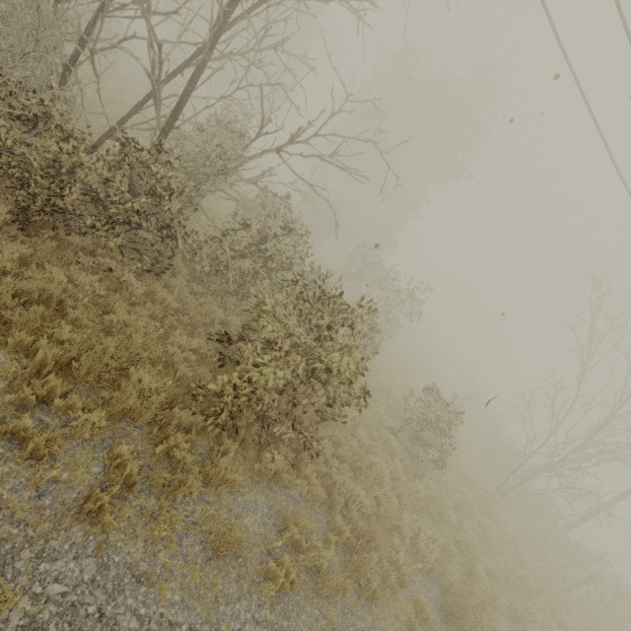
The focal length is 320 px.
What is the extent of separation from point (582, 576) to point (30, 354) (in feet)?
62.4

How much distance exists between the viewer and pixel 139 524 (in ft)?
12.3

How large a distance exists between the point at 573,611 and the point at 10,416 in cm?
1705

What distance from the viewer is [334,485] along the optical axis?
266 inches

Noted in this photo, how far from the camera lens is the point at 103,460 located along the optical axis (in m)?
3.95

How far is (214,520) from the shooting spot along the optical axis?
175 inches

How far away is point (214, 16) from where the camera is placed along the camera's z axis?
2755 cm

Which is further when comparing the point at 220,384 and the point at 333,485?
the point at 333,485

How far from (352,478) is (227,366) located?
380cm

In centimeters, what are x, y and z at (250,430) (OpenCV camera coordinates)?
(-120, 214, 588)

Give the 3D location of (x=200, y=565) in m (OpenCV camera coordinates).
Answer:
(-1.43, 3.11, 3.93)

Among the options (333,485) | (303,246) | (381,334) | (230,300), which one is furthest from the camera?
(381,334)

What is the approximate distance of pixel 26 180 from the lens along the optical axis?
5.55 m

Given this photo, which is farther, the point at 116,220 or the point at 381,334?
the point at 381,334

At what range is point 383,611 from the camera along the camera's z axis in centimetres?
545

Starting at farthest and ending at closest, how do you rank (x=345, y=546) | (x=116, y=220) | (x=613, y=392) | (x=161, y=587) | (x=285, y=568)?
(x=613, y=392) → (x=345, y=546) → (x=116, y=220) → (x=285, y=568) → (x=161, y=587)

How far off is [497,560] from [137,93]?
2581 cm

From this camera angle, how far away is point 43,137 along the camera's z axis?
5.31 meters

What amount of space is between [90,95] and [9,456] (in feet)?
46.1

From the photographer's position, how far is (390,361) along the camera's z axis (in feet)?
56.2

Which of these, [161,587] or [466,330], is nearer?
[161,587]
